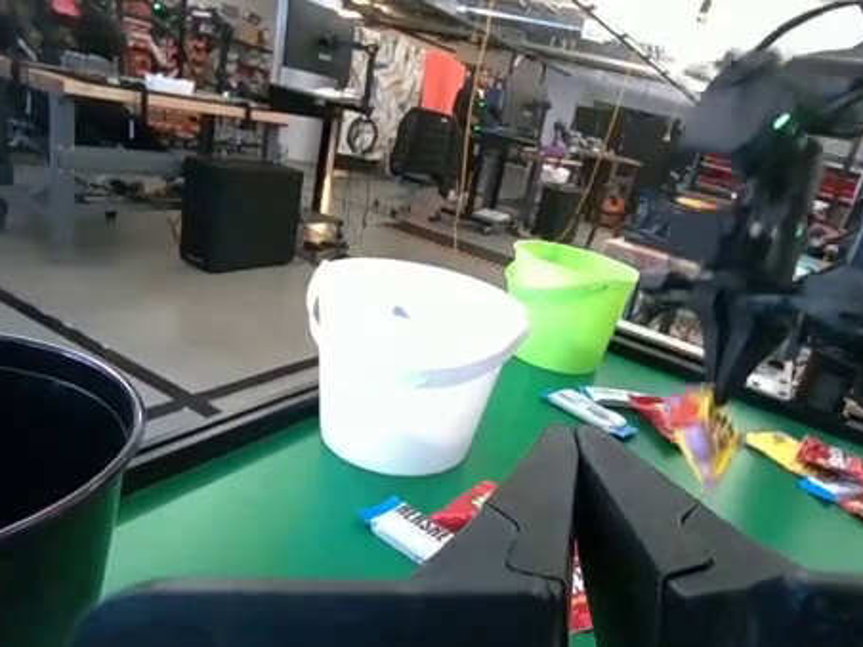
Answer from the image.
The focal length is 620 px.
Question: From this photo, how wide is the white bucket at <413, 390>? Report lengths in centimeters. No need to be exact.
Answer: 12

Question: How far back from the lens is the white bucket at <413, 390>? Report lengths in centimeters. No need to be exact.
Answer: 39

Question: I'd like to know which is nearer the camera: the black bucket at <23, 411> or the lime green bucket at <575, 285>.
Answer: black bucket

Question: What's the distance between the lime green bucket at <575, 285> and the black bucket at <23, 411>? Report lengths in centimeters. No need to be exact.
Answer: 47

